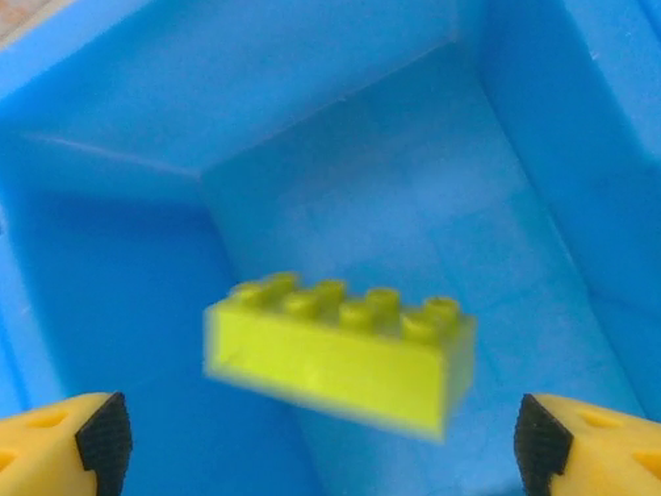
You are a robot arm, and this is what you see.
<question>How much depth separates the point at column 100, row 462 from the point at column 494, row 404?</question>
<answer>11.5 cm.</answer>
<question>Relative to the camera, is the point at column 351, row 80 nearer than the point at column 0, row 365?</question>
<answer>No.</answer>
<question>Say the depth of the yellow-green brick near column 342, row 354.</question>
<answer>12.3 cm.</answer>
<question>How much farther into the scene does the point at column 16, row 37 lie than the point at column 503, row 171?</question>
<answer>7.9 cm.</answer>
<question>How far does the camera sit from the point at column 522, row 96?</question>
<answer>15.3 cm.</answer>
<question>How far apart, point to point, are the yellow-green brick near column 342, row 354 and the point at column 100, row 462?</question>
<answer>5.7 cm.</answer>
